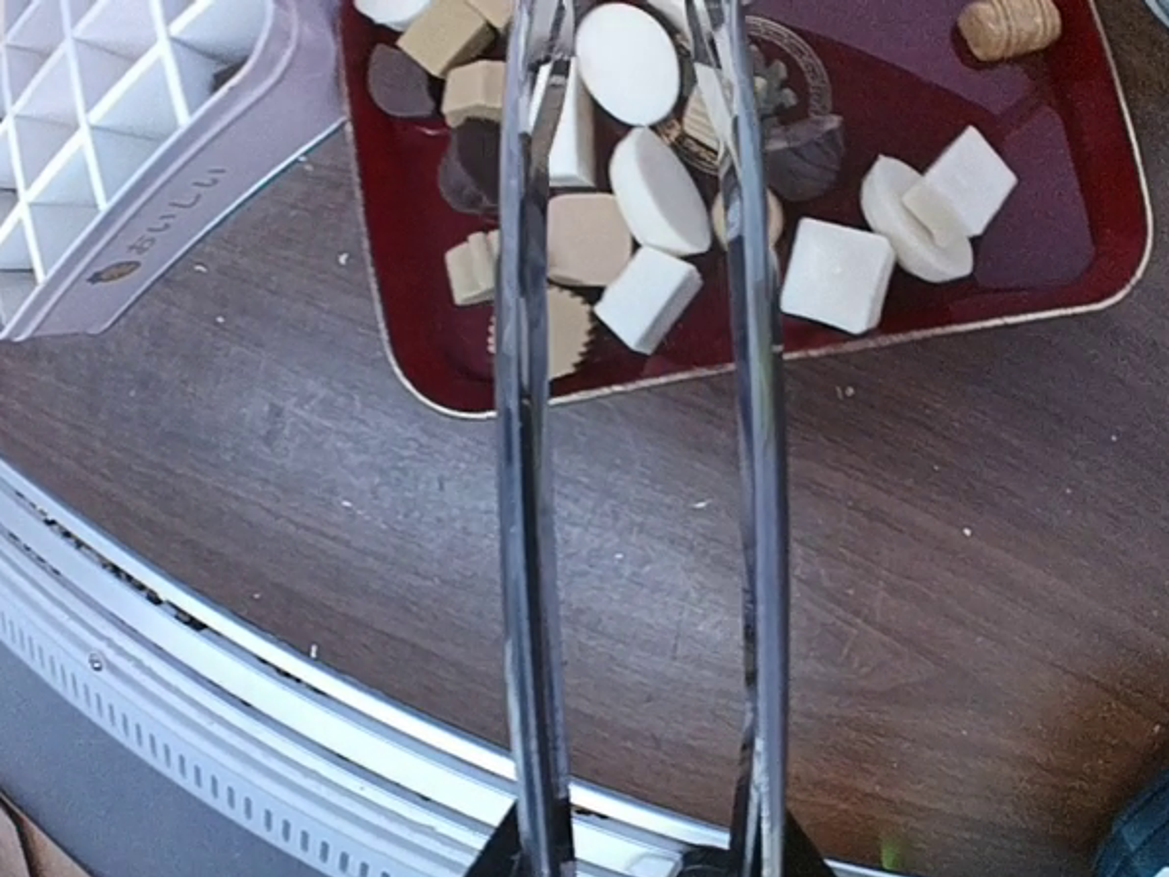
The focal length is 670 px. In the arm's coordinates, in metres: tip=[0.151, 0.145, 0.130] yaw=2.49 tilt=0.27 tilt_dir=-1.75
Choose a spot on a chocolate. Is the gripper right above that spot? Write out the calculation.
Chocolate: at (805, 152)
Where the gripper would land: (693, 567)
Offset right in the image ≈ 0.033 m
Offset up in the image ≈ 0.123 m
Image right, in the arm's axes = (cos(yaw), sin(yaw)) = (cos(2.49), sin(2.49)) = (-0.795, 0.606)
Image up, in the arm's axes = (-sin(yaw), cos(yaw)) = (-0.606, -0.795)
Move = offset right × image right + offset up × image up = 0.033 × (-0.795, 0.606) + 0.123 × (-0.606, -0.795) = (-0.101, -0.078) m
Goal = tip + move = (0.151, 0.145) + (-0.101, -0.078) = (0.050, 0.067) m
Distance to move = √((-0.101)² + (-0.078)²) = 0.128 m
Lined up (within 0.02 m)? 0.128 ≥ 0.02, so no
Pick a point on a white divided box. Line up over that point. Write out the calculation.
White divided box: at (150, 108)
Where the gripper would land: (693, 567)
Offset right in the image ≈ -0.183 m
Offset up in the image ≈ 0.167 m
Image right, in the arm's axes = (cos(yaw), sin(yaw)) = (cos(2.49), sin(2.49)) = (-0.795, 0.606)
Image up, in the arm's axes = (-sin(yaw), cos(yaw)) = (-0.606, -0.795)
Move = offset right × image right + offset up × image up = -0.183 × (-0.795, 0.606) + 0.167 × (-0.606, -0.795) = (0.044, -0.244) m
Goal = tip + move = (0.151, 0.145) + (0.044, -0.244) = (0.195, -0.099) m
Distance to move = √(0.044² + (-0.244)²) = 0.248 m
Lined up before moving (within 0.02 m)? 0.248 ≥ 0.02, so no
